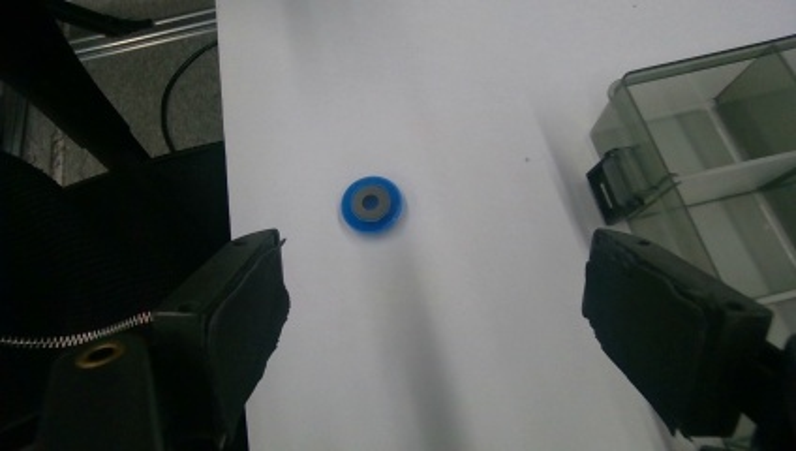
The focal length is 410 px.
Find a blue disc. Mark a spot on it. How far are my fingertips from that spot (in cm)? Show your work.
Where the fingertips would meet: at (429, 249), depth ≈ 11.2 cm
Blue disc: at (372, 205), depth ≈ 19.5 cm
Forward = object depth - fingertip depth = 19.5 - 11.2 = 8.3 cm
Right of the fingertips ≈ -2.1 cm
Down from the fingertips ≈ -1.6 cm
Straight-line distance = √(forward² + right² + down²) = √(8.3² + (-2.1)² + (-1.6)²) = 8.7 cm
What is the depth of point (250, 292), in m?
0.076
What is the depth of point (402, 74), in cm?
22.4
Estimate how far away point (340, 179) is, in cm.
20.6
